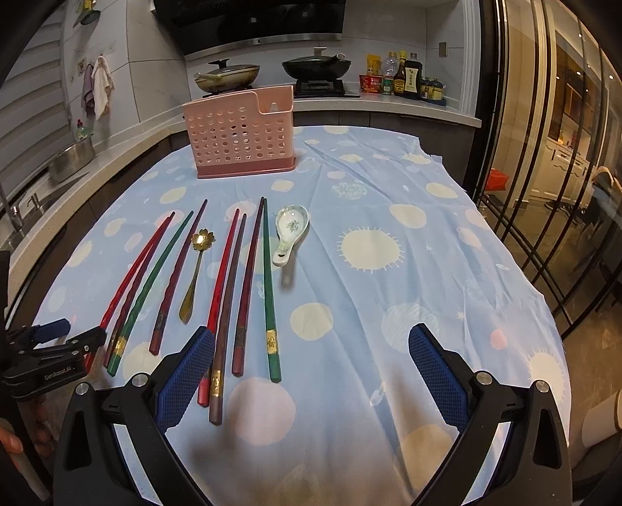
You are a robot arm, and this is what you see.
Camera distance of the surface at (375, 176)? Report lengths in cm. Format: JSON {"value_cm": 36.3}
How far is the surface at (261, 154) from me, looking through this camera? Report lengths in cm. Format: JSON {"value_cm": 36.8}
Camera-to-surface at (507, 221) range? Report lengths in cm. Format: JSON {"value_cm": 78.2}
Depth-wise, the surface at (177, 89) or the surface at (292, 340): which comes first? Format: JSON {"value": "surface at (292, 340)"}
